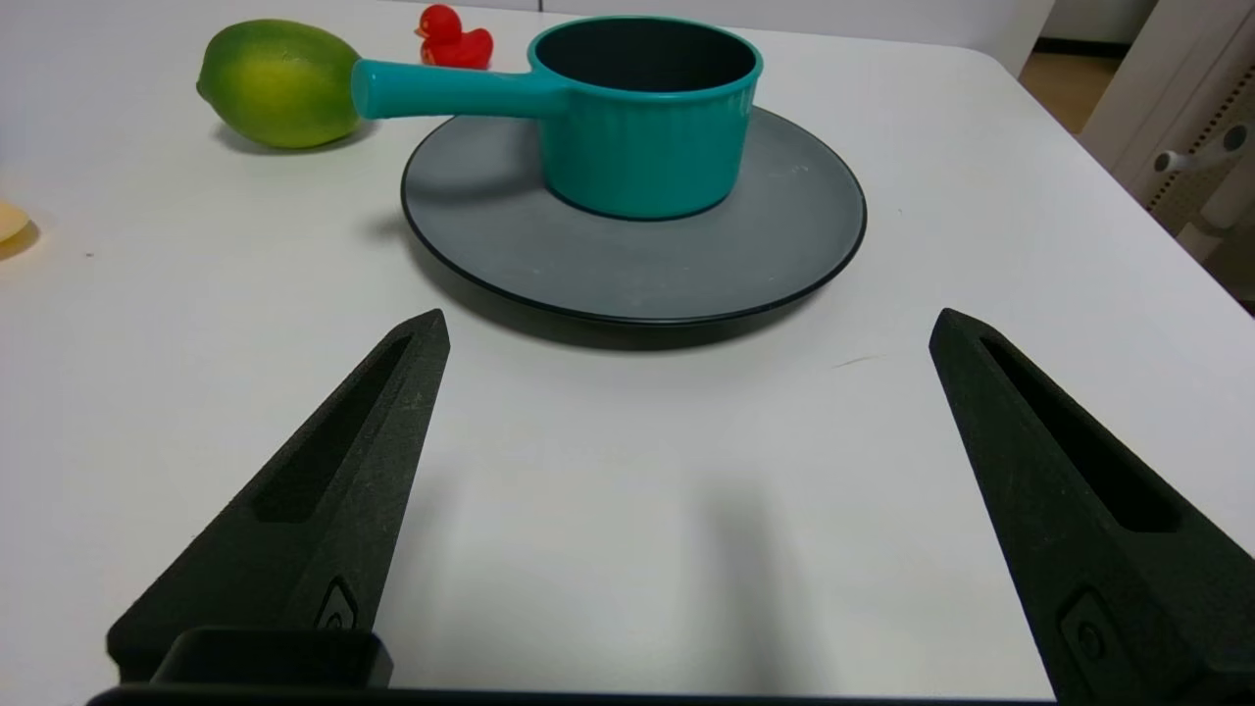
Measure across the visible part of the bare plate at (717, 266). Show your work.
Actual size: about 20.7 cm
Edge pixels: (411, 225), (864, 213)
Size in pixels = sqrt((864 - 411)^2 + (225 - 213)^2) = 453 px
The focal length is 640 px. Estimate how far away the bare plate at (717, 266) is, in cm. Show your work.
Distance = focal length * actual size / size in pixels = 640 * 20.7 / 453 = 29.2 cm
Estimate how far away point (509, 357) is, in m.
0.25
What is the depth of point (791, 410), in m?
0.24
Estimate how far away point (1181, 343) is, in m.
0.28
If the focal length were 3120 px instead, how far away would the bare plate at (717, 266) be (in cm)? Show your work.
Distance = focal length * actual size / size in pixels = 3120 * 20.7 / 453 = 142.6 cm
